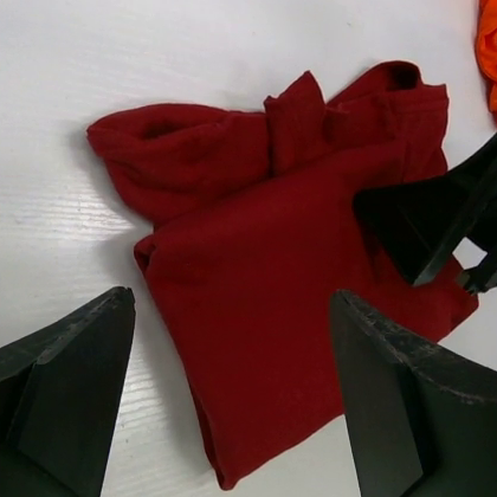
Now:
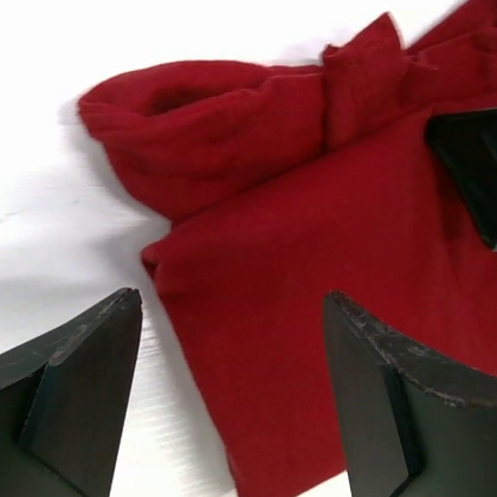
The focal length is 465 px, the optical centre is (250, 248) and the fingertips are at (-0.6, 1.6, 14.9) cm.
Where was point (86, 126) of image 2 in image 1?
[93, 146]
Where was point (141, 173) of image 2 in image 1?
[134, 184]
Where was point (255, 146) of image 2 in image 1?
[219, 167]
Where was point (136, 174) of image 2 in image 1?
[130, 184]
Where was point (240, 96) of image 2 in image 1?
[210, 127]
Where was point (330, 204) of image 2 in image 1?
[279, 218]
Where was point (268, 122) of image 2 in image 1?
[228, 149]
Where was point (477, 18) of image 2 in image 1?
[374, 84]
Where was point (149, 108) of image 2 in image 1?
[143, 134]
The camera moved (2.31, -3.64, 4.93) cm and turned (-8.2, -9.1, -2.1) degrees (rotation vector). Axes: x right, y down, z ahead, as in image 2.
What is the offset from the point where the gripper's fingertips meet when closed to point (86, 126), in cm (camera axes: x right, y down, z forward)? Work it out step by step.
Match in image 1: (93, 146)
Lens distortion: small
Corrected for the turn = (93, 146) rotated by (8.2, 9.1, 2.1) degrees = (172, 75)
Shift in x = 172 - 86 = 86 px
Pixels from centre = 172 - 250 = -78 px
Depth = (focal length * move right - pixels from centre * move ahead) / shift = (465 * 2.31 - (-78) * 4.93) / 86 = (1074.15 - (-384.54)) / 86 = 1458.69 / 86 = 17.0 cm
Right of the camera = (x - centre x) * depth / focal length = (86 - 250) * 17.0 / 465 = -6.0 cm
Down from the camera = (y - centre y) * depth / focal length = (126 - 248) * 17.0 / 465 = -4.5 cm
From the fingertips = (right, down, depth) - fingertips = (-6.0, -4.5, 17.0) - (-0.6, 1.6, 14.9) = (-5.4, -6.1, 2.1) cm
Between the fingers? no
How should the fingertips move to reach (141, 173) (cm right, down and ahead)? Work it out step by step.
Match in image 1: (134, 184)
Lens distortion: small
Corrected for the turn = (134, 184) rotated by (8.2, 9.1, 2.1) degrees = (211, 114)
Shift in x = 211 - 141 = 70 px
Pixels from centre = 211 - 250 = -39 px
Depth = (focal length * move right - pixels from centre * move ahead) / shift = (465 * 2.31 - (-39) * 4.93) / 70 = (1074.15 - (-192.27)) / 70 = 1266.42 / 70 = 18.1 cm
Right of the camera = (x - centre x) * depth / focal length = (141 - 250) * 18.1 / 465 = -4.2 cm
Down from the camera = (y - centre y) * depth / focal length = (173 - 248) * 18.1 / 465 = -2.9 cm
From the fingertips = (right, down, depth) - fingertips = (-4.2, -2.9, 18.1) - (-0.6, 1.6, 14.9) = (-3.6, -4.5, 3.2) cm
Between the fingers? no
